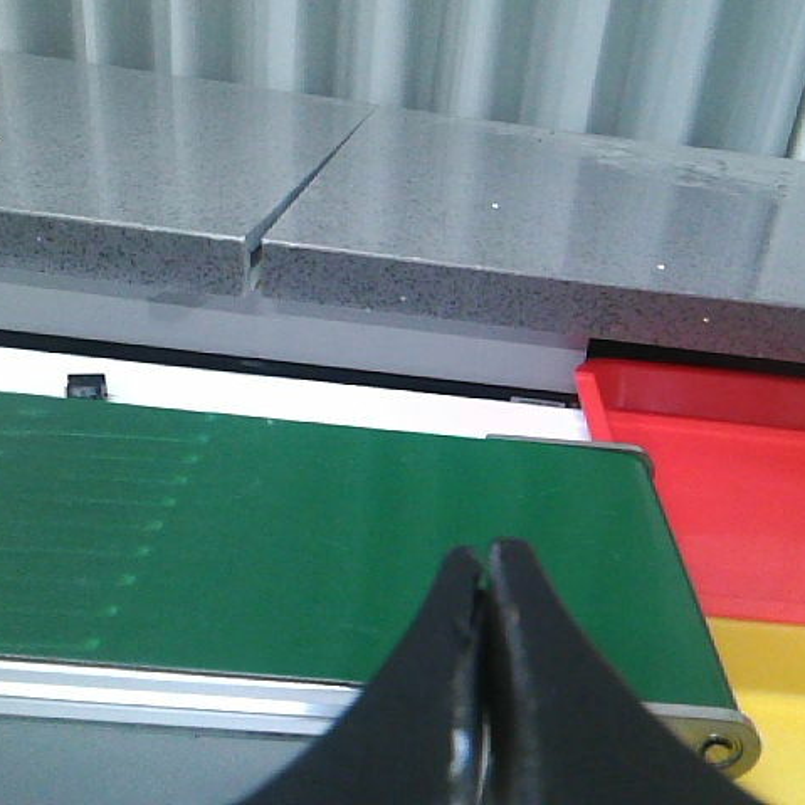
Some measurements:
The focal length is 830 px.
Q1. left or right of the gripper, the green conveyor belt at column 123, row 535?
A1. left

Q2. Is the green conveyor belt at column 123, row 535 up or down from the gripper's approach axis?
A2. down

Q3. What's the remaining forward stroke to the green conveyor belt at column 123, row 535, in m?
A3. about 0.154 m

